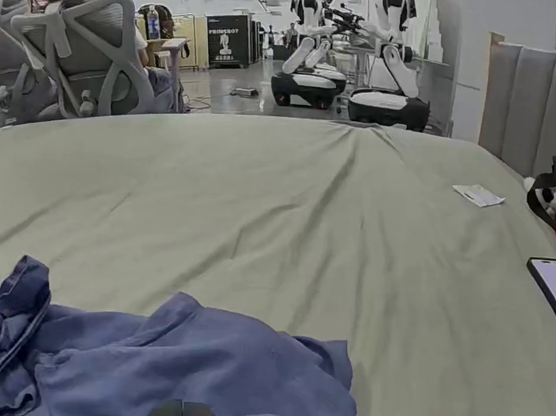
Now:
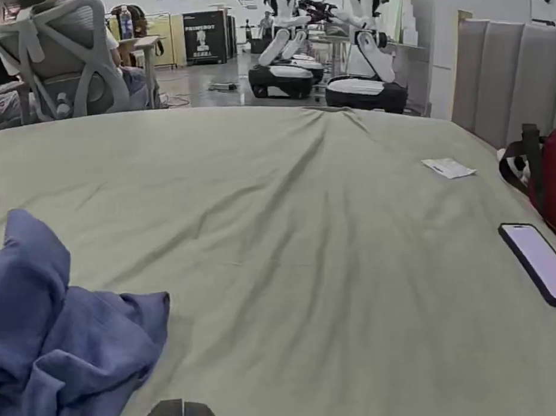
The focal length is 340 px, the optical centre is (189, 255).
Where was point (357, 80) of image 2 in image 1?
[380, 94]
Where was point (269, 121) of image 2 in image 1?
[298, 134]
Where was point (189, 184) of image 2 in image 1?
[223, 197]
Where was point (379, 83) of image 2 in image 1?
[403, 98]
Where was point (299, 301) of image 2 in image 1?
[340, 332]
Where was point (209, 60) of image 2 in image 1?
[231, 64]
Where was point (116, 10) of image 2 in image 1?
[143, 9]
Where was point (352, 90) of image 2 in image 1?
[375, 103]
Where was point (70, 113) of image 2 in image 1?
[94, 112]
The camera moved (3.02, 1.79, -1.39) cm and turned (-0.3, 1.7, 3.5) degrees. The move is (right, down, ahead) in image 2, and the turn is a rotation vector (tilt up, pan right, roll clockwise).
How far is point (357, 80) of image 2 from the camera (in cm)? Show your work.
In image 1: (380, 94)
Lens distortion: too large to triangulate
Depth ≈ 243.9 cm
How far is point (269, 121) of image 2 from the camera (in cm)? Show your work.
In image 1: (298, 134)
Lens distortion: too large to triangulate
Depth ≈ 81.8 cm
